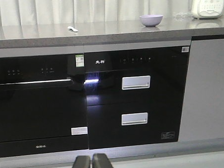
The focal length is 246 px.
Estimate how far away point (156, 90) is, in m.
1.429
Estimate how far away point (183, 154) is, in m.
1.645
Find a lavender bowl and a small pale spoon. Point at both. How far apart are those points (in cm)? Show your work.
Lavender bowl: pixel (151, 20), depth ≈ 149.5 cm
Small pale spoon: pixel (71, 28), depth ≈ 145.1 cm
Gap in the image plane ≈ 48.1 cm
Depth gap = 149.5 - 145.1 = 4.4 cm
Total distance = √(gap in the image plane² + depth gap²) = √(48.1² + 4.4²) = 48.3 cm
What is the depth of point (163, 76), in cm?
139.9
